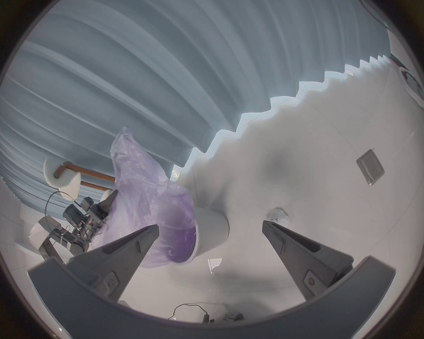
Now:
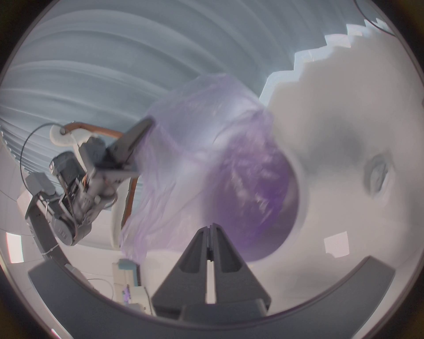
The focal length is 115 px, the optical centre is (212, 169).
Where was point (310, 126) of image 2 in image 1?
[234, 179]
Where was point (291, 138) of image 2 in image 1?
[221, 186]
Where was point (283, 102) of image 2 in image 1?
[222, 156]
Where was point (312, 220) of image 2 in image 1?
[229, 239]
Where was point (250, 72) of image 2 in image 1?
[199, 133]
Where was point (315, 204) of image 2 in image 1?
[231, 230]
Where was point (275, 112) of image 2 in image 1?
[215, 163]
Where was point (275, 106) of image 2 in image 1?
[216, 158]
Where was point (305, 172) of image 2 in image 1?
[226, 209]
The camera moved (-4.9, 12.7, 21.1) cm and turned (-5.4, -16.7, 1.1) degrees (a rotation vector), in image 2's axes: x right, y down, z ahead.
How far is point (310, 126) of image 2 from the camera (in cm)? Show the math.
Same point in image 1: (234, 179)
Lens distortion: too large to triangulate
Depth by eye ≈ 27.5 cm
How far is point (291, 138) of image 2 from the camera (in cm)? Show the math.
Same point in image 1: (221, 186)
Lens distortion: too large to triangulate
Depth by eye ≈ 32.2 cm
